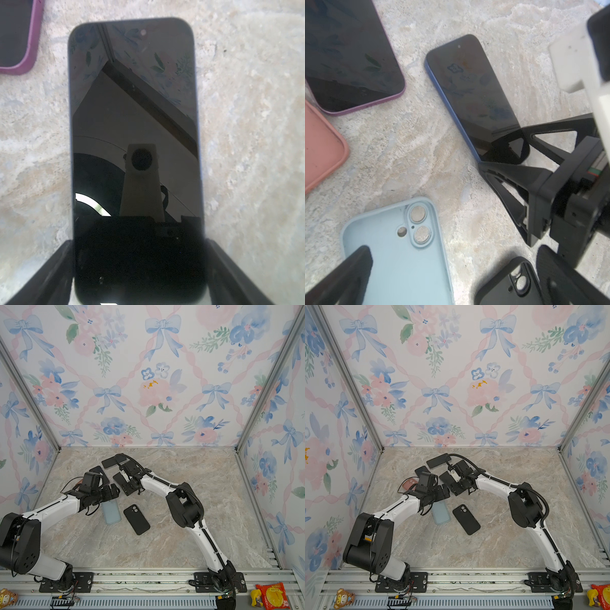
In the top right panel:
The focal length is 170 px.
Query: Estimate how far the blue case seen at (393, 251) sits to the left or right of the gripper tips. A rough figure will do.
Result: Roughly 0.05 meters to the left for the blue case seen at (393, 251).
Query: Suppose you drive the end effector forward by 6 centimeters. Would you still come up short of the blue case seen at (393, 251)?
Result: No.
